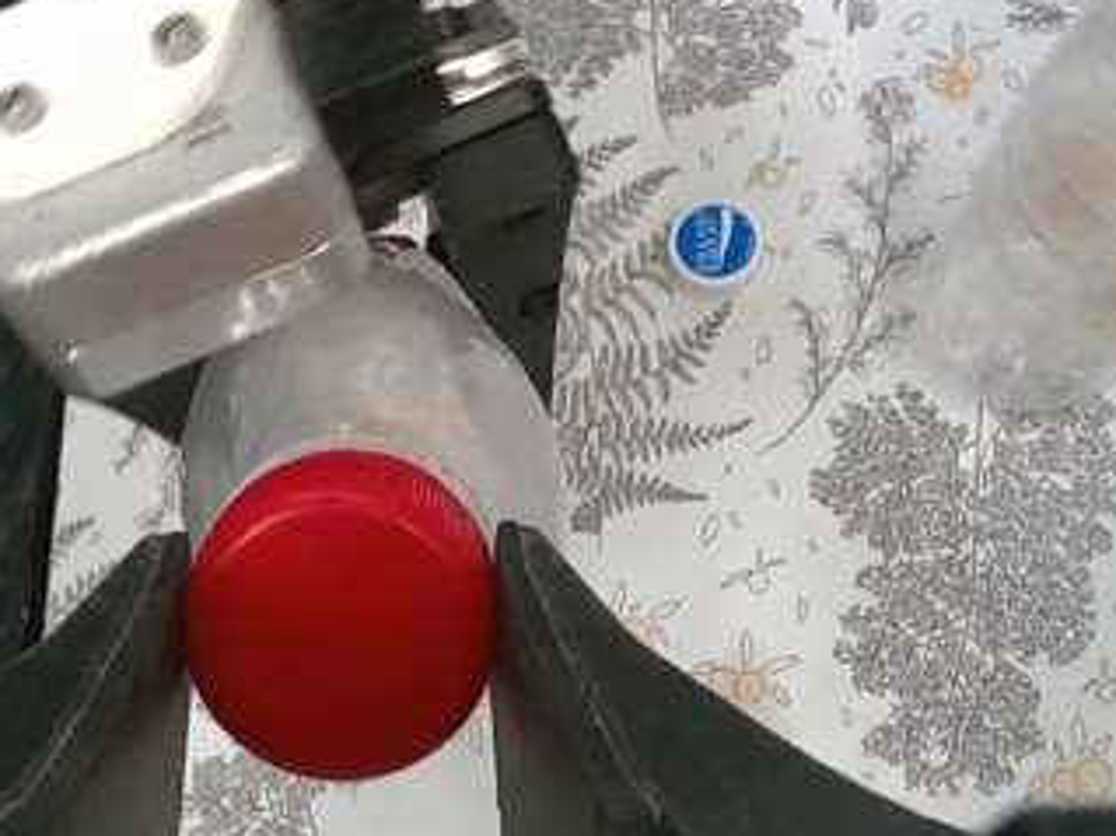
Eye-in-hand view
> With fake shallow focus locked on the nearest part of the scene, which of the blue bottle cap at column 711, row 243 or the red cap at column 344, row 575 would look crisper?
The red cap
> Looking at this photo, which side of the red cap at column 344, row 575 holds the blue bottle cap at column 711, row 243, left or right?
Right
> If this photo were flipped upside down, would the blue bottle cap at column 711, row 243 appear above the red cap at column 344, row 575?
No
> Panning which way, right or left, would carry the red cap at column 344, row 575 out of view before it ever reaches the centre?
Right
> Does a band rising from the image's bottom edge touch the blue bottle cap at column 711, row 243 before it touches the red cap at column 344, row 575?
No
